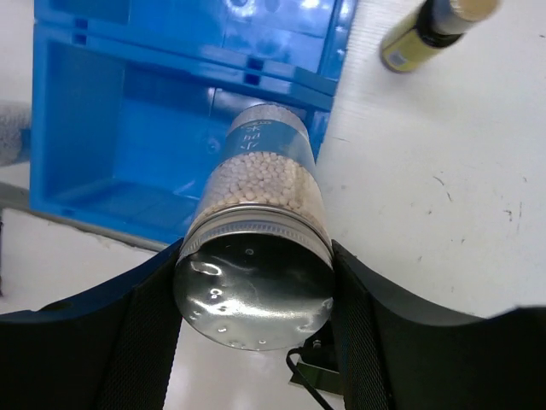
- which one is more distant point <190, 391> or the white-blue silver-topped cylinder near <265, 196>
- Point <190, 391>
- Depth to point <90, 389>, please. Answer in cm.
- Roughly 6.9 cm
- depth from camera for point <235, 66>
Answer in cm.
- Roughly 24.5 cm
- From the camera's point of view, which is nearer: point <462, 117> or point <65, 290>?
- Point <462, 117>
